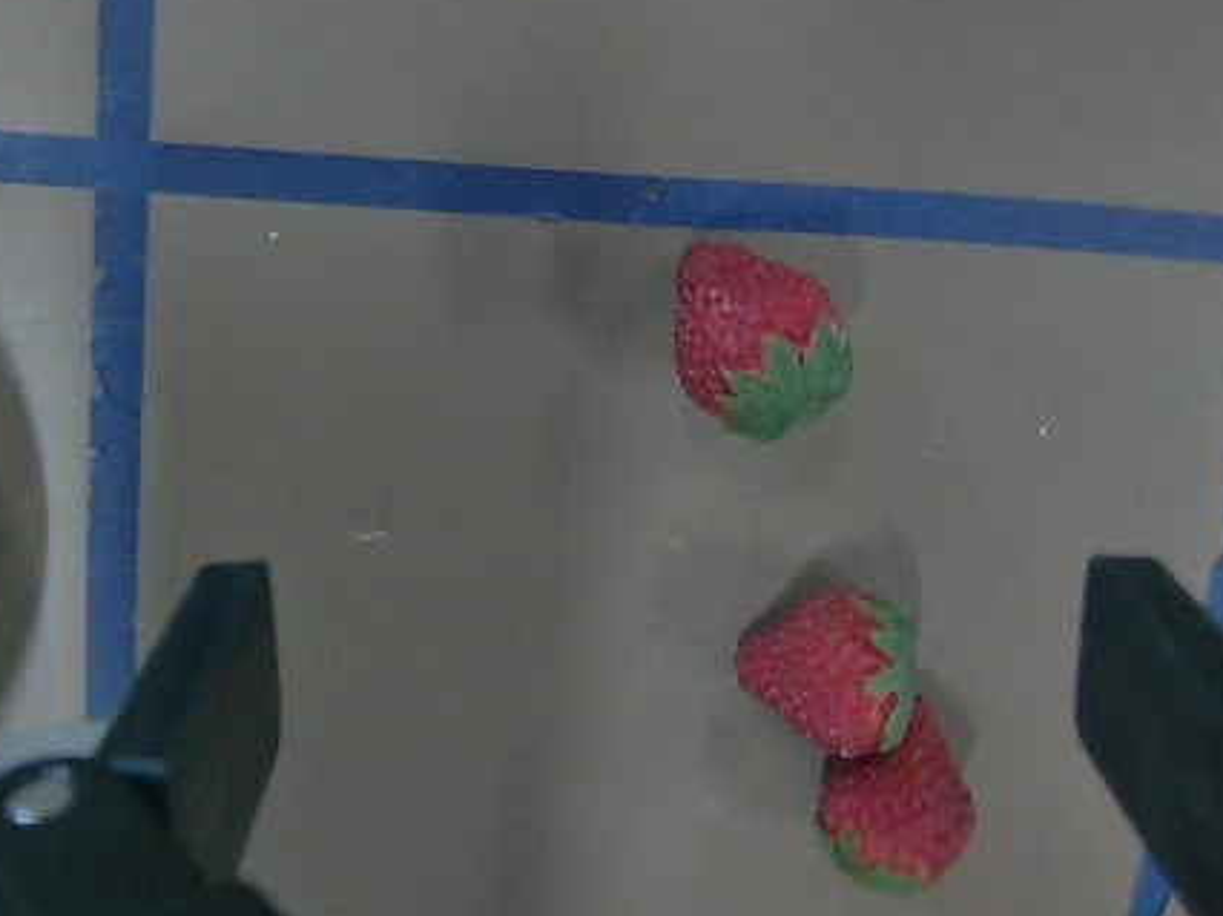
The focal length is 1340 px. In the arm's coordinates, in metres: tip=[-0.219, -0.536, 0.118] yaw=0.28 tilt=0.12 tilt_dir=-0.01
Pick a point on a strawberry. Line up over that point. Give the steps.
Strawberry: pixel (762, 348)
Spot straight below the gripper: (585, 340)
Offset right in the image ≈ 0.029 m
Offset up in the image ≈ 0.004 m
Image right, in the arm's axes = (cos(yaw), sin(yaw)) = (cos(0.28), sin(0.28)) = (0.961, 0.276)
Image up, in the arm's axes = (-sin(yaw), cos(yaw)) = (-0.276, 0.961)
Move = offset right * image right + offset up * image up = 0.029 * (0.961, 0.276) + 0.004 * (-0.276, 0.961) = (0.027, 0.012) m
Goal = tip + move = (-0.219, -0.536) + (0.027, 0.012) = (-0.192, -0.524) m
Length of the move = sqrt(0.027^2 + 0.012^2) = 0.030 m
Lined up before moving (within 0.02 m)? 0.030 >= 0.02, so no
